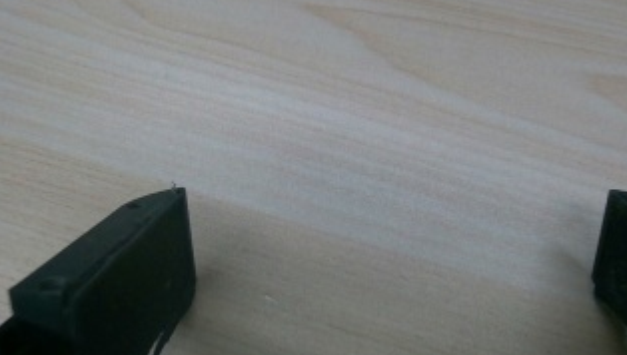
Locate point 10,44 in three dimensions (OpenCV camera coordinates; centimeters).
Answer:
(-9.3, -4.1, 14.1)

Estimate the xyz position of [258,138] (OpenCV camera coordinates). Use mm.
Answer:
(-14, -10, 118)

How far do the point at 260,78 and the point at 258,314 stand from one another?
0.066m

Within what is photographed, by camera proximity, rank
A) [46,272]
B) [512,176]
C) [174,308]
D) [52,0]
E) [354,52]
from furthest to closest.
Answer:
[52,0] → [354,52] → [512,176] → [174,308] → [46,272]

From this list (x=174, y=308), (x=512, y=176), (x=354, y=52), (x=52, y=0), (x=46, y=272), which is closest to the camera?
(x=46, y=272)

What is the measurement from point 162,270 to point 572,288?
86 mm

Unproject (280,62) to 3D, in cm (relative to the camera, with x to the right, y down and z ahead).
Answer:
(-0.9, -3.4, 13.0)

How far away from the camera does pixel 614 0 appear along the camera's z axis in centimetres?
13.1

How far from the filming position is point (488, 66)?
123mm

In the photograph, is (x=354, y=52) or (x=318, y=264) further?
(x=354, y=52)

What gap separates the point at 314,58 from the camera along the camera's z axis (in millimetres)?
129

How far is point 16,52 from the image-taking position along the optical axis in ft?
0.458

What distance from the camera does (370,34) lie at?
13.2cm

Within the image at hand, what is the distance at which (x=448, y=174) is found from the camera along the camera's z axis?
10.8cm

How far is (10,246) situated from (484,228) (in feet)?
0.372

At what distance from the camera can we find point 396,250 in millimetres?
100

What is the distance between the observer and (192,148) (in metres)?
0.118

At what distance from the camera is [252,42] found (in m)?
0.134

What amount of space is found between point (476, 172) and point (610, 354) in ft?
0.161

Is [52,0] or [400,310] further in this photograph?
[52,0]

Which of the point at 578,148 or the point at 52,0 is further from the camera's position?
the point at 52,0

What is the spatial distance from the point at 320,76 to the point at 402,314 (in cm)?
7.0
